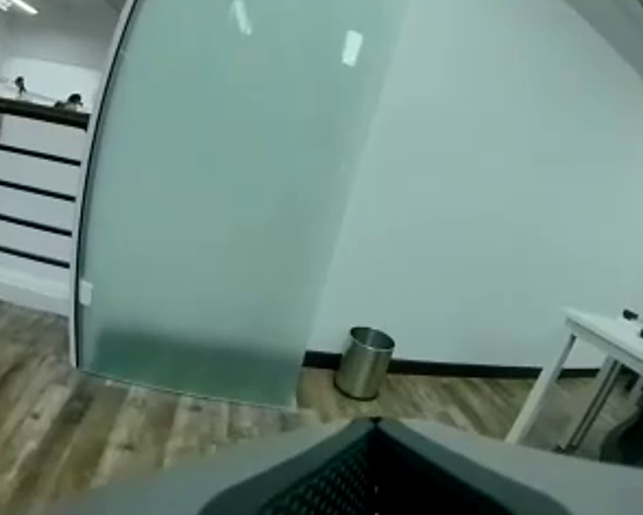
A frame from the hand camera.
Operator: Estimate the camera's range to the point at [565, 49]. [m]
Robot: 1.433 m
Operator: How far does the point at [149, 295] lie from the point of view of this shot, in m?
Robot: 1.141 m
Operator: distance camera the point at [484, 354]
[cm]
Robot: 187.5 cm
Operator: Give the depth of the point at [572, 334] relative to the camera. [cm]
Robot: 101.3 cm
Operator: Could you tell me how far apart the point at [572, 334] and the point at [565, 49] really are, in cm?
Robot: 169.5 cm
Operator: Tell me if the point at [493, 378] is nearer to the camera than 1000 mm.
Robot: No
